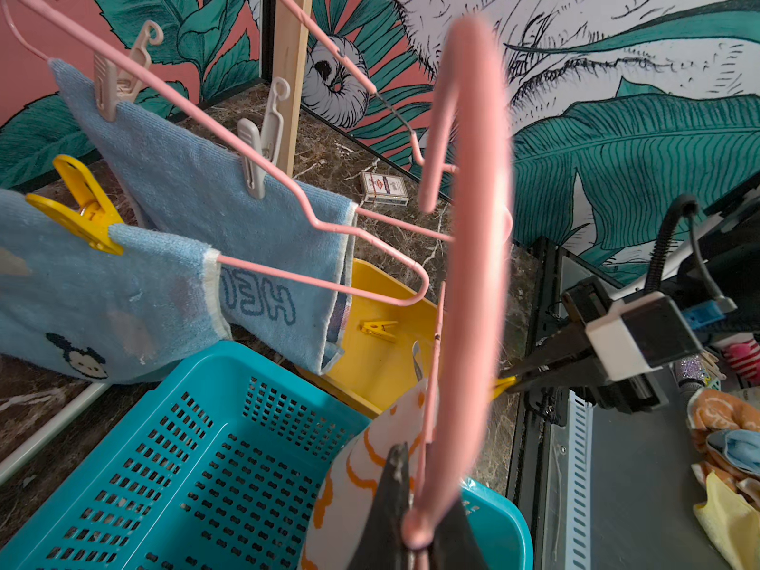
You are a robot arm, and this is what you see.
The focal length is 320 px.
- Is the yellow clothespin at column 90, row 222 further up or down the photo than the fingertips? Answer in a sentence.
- In the photo, the yellow clothespin at column 90, row 222 appears further up.
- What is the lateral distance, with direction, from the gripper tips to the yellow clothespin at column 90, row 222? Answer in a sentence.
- The sideways correction needed to align the end effector with the yellow clothespin at column 90, row 222 is 6.2 inches left.
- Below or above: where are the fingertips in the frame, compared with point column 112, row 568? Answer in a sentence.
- In the frame, the fingertips are above point column 112, row 568.
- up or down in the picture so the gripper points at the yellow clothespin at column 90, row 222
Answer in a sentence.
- In the camera picture, the jaws need to travel toward the yellow clothespin at column 90, row 222 by going up.
